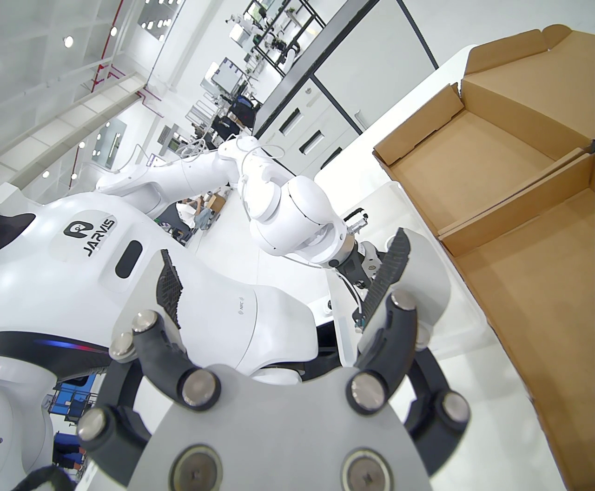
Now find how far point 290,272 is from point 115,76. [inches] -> Approximately 258.2 in.
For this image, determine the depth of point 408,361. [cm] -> I'd say 6.4 cm.
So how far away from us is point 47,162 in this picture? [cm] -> I'd say 404.0 cm.
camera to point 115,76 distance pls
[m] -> About 5.049 m.
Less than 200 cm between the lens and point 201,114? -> no
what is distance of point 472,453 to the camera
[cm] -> Around 24.6 cm.
